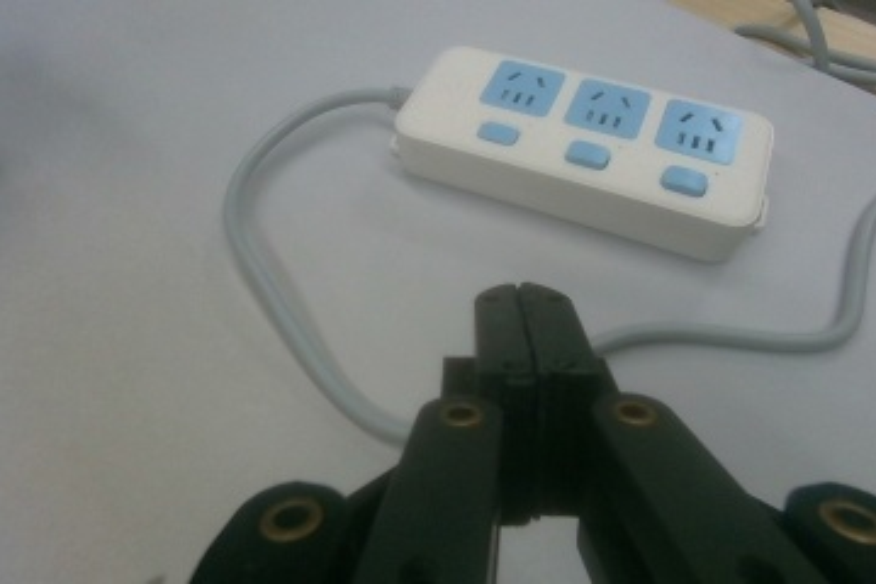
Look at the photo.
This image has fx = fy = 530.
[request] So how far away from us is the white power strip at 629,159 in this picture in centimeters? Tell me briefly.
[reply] The depth of the white power strip at 629,159 is 23.1cm.
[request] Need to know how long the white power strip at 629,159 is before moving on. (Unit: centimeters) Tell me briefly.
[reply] The length of the white power strip at 629,159 is about 16.5cm.
